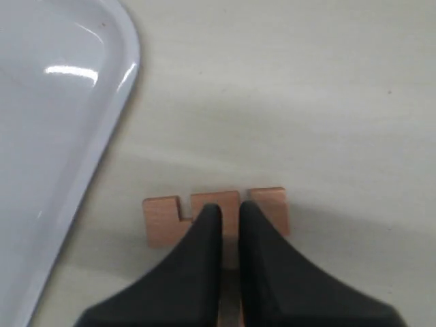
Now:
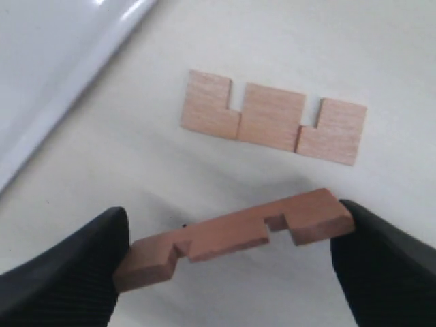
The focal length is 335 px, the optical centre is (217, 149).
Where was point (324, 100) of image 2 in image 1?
[250, 191]
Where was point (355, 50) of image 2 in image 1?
[261, 146]
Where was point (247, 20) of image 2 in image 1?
[173, 148]
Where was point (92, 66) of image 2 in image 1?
[65, 225]
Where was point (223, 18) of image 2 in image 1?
[155, 153]
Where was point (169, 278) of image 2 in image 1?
out of view
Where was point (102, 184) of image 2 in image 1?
hidden
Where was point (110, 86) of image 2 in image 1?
[84, 231]
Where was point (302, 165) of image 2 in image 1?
hidden
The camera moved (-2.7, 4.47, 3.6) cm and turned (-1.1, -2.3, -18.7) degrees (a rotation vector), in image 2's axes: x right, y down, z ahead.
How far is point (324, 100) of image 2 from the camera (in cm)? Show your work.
Match in image 1: (250, 191)
Lens distortion: small
With the camera's turn undone = (250, 191) rotated by (1.1, 2.3, 18.7) degrees = (249, 195)
Shift in y = 195 - 100 = 95 px
Pixels from centre = 195 - 149 = 46 px
Depth = (focal length * move down - pixels from centre * move ahead) / shift = (335 * 4.47 - 46 * 3.6) / 95 = (1497.45 - 165.6) / 95 = 1331.85 / 95 = 14.0 cm
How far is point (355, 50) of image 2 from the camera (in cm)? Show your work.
Match in image 1: (261, 146)
Lens distortion: small
With the camera's turn undone = (261, 146) rotated by (1.1, 2.3, 18.7) degrees = (274, 156)
Shift in y = 156 - 50 = 106 px
Pixels from centre = 156 - 149 = 7 px
Depth = (focal length * move down - pixels from centre * move ahead) / shift = (335 * 4.47 - 7 * 3.6) / 106 = (1497.45 - 25.2) / 106 = 1472.25 / 106 = 13.9 cm
